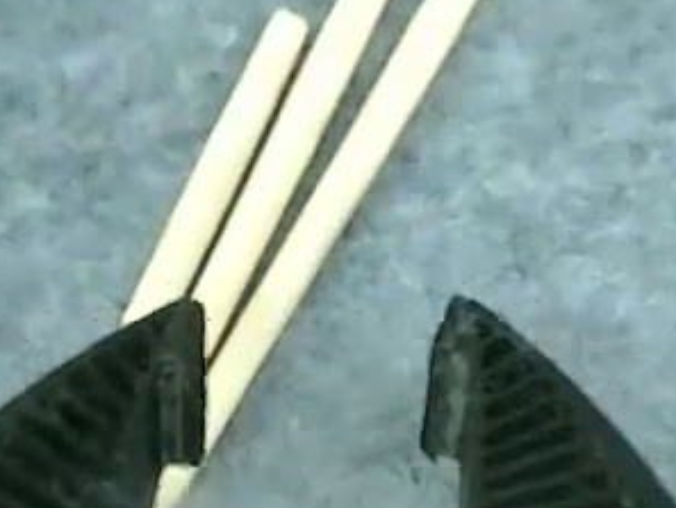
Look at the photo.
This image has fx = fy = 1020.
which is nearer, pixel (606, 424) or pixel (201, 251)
pixel (606, 424)
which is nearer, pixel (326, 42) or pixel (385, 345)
pixel (326, 42)
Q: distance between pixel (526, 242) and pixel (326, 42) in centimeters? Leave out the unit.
3.7
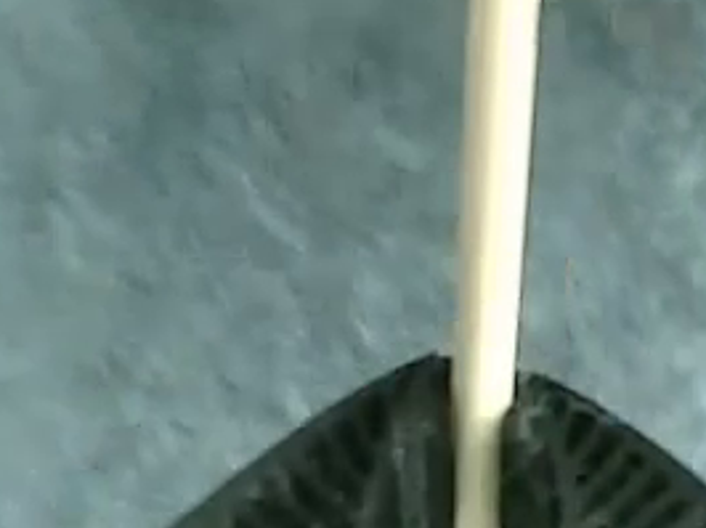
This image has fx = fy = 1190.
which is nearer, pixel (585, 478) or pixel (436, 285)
pixel (585, 478)
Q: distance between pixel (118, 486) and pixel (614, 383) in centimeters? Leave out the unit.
8.6
